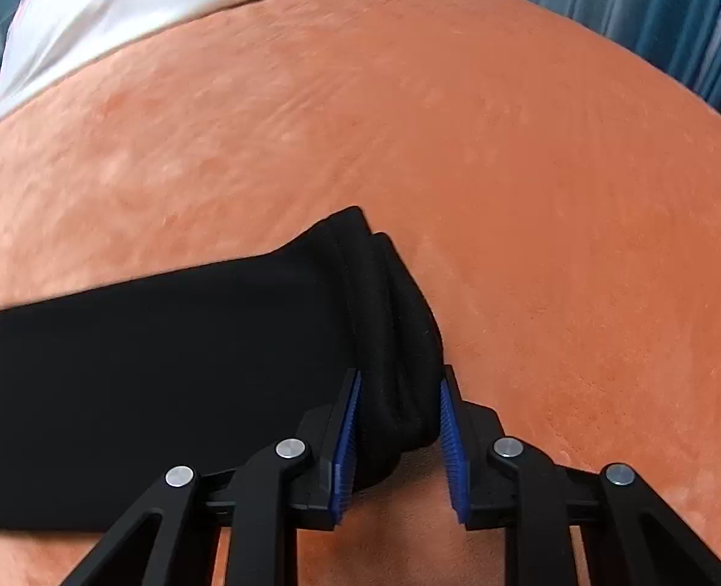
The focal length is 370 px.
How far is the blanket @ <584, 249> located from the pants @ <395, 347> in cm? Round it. 13
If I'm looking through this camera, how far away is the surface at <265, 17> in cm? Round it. 54
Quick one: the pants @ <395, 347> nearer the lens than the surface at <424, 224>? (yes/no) Yes
